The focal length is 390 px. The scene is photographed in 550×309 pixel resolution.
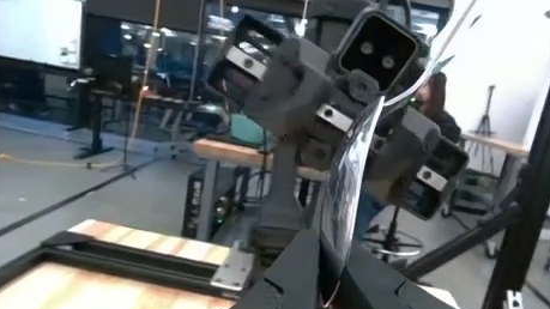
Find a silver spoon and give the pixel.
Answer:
(345, 189)

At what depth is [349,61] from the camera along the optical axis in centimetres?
27.6

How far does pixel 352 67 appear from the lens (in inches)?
10.82

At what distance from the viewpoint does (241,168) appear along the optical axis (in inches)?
116.20

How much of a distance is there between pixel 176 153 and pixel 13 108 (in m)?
1.96

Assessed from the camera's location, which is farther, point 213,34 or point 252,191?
point 213,34

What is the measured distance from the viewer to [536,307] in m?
2.64

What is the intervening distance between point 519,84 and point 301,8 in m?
2.75

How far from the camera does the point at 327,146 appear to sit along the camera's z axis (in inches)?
10.66

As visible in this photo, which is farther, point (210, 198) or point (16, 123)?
point (16, 123)

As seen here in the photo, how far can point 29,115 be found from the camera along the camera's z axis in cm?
469.5

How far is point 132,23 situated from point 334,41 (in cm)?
468.3

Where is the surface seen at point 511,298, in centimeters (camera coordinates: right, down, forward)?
(35.3, 21.5, 55.1)

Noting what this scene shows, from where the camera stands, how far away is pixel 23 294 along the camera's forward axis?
21.18 inches

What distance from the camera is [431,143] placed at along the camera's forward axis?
0.811 feet

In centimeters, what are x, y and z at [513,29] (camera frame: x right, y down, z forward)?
(278.6, -145.9, 451.6)

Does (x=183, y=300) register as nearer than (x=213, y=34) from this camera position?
Yes
